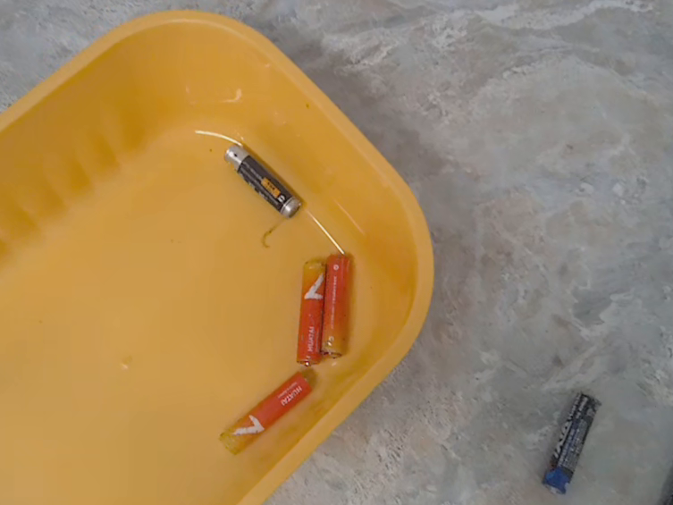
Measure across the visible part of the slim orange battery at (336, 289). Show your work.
Physical size ≈ 4.5 cm
Edges: (333, 356), (339, 253)
Apparent size = √((339 − 333)² + (356 − 253)²) = 103 px
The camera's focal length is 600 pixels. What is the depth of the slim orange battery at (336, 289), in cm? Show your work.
Distance from the camera = focal length × physical size / apparent size = 600 × 4.5 / 103 = 26.2 cm
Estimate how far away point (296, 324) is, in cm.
28.2
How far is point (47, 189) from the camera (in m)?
0.272
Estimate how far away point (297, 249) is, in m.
0.290
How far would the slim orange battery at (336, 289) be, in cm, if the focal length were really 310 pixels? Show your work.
Distance from the camera = focal length × physical size / apparent size = 310 × 4.5 / 103 = 13.5 cm
